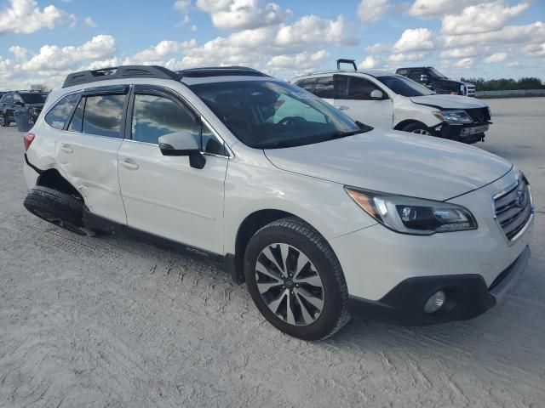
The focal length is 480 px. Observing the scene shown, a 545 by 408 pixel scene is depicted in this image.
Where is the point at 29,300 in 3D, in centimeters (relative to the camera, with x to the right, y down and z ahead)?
(-190, 75, 371)

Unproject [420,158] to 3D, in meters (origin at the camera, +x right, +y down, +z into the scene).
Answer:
(0.97, -0.30, 3.12)

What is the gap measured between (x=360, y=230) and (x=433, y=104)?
22.0 feet

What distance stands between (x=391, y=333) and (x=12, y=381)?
2309 millimetres

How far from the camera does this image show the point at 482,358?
2.80 m

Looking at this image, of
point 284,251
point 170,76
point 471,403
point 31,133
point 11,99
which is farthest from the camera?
point 11,99

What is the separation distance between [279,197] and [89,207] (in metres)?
2.36

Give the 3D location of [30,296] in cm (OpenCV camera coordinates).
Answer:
(-193, 74, 379)

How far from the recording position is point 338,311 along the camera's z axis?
2.77m

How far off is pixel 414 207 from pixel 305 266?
2.38ft

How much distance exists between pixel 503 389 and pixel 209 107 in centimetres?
257

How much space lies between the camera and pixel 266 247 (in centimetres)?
300

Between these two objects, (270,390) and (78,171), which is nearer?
(270,390)

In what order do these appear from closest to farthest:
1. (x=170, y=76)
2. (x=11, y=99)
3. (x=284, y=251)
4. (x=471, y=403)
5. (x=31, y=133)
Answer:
(x=471, y=403), (x=284, y=251), (x=170, y=76), (x=31, y=133), (x=11, y=99)

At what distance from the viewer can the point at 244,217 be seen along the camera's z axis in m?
3.11

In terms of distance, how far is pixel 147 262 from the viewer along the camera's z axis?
14.5 feet

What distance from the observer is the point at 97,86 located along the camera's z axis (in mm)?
4441

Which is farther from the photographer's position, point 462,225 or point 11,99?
point 11,99

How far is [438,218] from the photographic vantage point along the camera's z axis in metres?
2.56

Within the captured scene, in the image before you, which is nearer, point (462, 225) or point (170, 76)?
point (462, 225)

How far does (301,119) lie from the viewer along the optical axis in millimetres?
3828

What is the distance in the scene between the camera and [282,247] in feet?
9.57

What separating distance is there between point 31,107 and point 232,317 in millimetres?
20782
